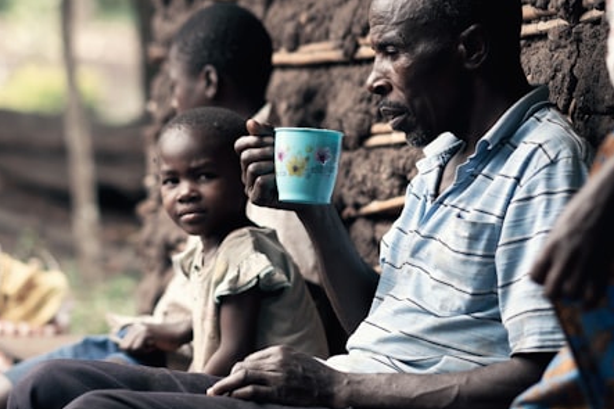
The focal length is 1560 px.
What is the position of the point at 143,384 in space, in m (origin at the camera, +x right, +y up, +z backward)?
(-0.32, -0.35, -3.01)

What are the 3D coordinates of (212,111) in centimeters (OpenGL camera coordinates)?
(-21, 20, -344)

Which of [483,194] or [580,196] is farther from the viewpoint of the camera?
[483,194]

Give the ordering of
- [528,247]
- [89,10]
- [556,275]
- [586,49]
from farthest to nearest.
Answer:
[89,10] > [586,49] > [528,247] > [556,275]

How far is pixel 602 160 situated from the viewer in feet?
7.69

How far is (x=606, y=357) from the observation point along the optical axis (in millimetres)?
2218

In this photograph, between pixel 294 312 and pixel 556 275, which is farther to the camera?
pixel 294 312

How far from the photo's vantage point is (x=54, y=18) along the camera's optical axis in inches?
1043

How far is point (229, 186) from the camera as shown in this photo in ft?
11.1

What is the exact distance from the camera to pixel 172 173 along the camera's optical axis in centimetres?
342

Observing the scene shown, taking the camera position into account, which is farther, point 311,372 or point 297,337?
point 297,337

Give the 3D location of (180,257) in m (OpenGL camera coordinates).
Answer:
(-0.29, -0.12, -3.62)

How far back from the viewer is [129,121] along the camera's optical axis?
43.3ft

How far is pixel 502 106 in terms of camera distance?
2.91m

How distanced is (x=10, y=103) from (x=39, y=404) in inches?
636

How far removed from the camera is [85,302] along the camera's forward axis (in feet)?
30.7

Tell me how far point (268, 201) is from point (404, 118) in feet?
1.00

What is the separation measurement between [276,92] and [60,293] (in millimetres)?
1345

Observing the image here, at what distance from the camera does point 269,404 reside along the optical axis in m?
2.74

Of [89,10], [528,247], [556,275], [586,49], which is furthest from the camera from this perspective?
[89,10]

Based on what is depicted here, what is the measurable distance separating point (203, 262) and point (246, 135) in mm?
296

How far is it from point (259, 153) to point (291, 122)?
65.3 inches

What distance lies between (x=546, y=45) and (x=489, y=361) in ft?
3.00
